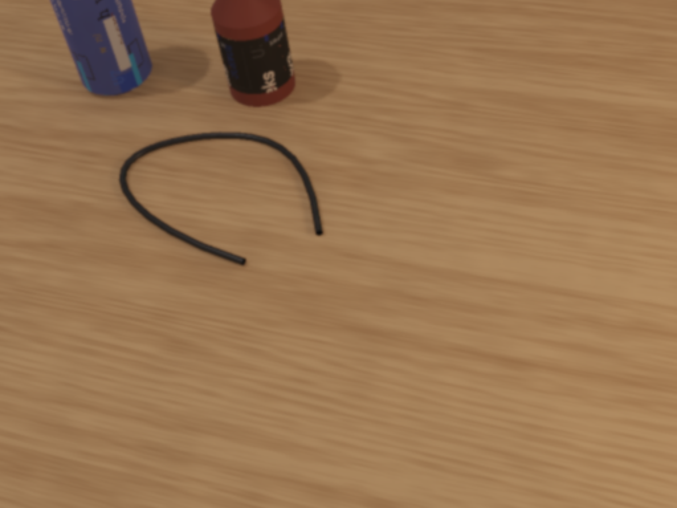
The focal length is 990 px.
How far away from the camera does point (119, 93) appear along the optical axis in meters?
0.915

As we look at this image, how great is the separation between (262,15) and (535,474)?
17.13 inches

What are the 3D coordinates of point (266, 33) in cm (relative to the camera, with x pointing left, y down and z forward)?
(6.0, -18.6, 83.5)

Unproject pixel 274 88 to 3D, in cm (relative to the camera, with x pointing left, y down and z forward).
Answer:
(5.6, -14.7, 87.7)

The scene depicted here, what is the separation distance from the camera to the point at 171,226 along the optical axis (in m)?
0.803

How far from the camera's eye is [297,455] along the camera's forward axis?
2.141 feet

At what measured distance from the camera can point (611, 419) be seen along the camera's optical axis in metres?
0.642

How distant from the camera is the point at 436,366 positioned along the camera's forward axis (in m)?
0.685

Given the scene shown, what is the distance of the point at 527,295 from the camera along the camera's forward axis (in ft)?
2.350

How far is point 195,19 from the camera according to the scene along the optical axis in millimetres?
989

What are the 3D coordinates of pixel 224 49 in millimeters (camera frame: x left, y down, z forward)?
(98, -176, 852)

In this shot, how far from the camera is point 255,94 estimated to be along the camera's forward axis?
0.878m

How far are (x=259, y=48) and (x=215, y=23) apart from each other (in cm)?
4.2

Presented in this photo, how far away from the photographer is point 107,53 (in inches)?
34.68
